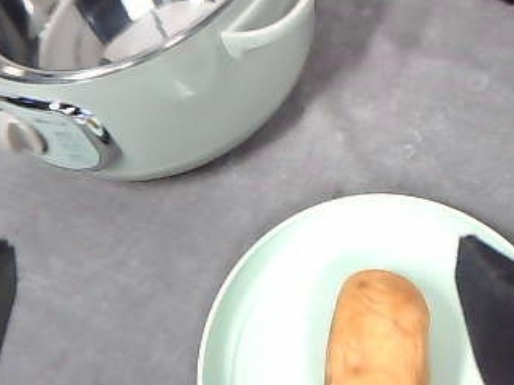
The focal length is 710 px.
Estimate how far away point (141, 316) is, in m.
0.461
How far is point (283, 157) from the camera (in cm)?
50.4
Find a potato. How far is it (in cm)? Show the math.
Pixel: (375, 360)
Endpoints: (326, 357), (428, 360)
Span in pixels = sqrt((428 - 326)^2 + (360 - 357)^2) = 102 px
Real span: about 5.0 cm
Distance = focal length * real span / span in pixels = 710 * 5.0 / 102 = 34.8 cm
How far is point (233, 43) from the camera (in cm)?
42.5
